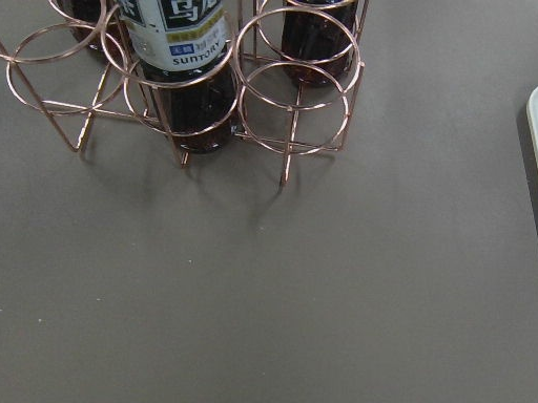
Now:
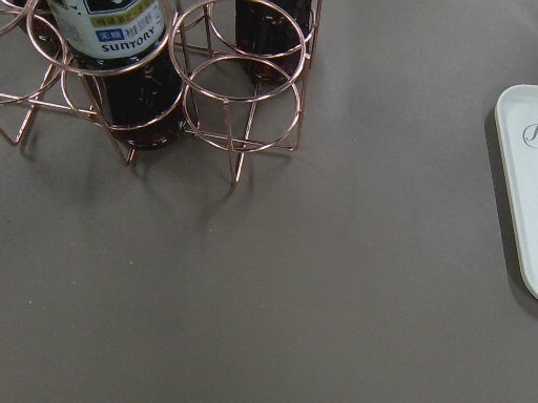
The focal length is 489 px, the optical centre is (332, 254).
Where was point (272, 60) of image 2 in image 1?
[319, 65]
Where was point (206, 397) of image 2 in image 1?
[267, 385]
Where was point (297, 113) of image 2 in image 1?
[346, 116]
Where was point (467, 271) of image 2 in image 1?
[504, 262]
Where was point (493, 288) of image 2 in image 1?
[530, 278]
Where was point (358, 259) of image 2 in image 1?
[402, 253]
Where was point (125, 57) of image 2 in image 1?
[192, 69]
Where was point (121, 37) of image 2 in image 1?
[191, 51]
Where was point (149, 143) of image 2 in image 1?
[203, 147]
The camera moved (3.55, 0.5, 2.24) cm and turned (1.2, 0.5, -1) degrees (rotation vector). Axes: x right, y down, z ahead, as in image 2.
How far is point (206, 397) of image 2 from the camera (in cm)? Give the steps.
Match in image 1: (267, 385)
Lens distortion: small
Corrected for the turn = (267, 385) rotated by (-1.2, -0.5, 1) degrees = (260, 395)
Shift in x = 260 - 206 = 54 px
Pixels from centre = 260 - 332 = -72 px
Depth = (focal length * move right - pixels from centre * move ahead) / shift = (489 * 3.55 - (-72) * 2.24) / 54 = (1735.95 - (-161.28)) / 54 = 1897.23 / 54 = 35.1 cm
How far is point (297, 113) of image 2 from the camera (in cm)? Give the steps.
Match in image 1: (346, 116)
Lens distortion: small
Corrected for the turn = (346, 116) rotated by (-1.2, -0.5, 1) degrees = (344, 127)
Shift in x = 344 - 297 = 47 px
Pixels from centre = 344 - 332 = 12 px
Depth = (focal length * move right - pixels from centre * move ahead) / shift = (489 * 3.55 - 12 * 2.24) / 47 = (1735.95 - 26.88) / 47 = 1709.07 / 47 = 36.4 cm
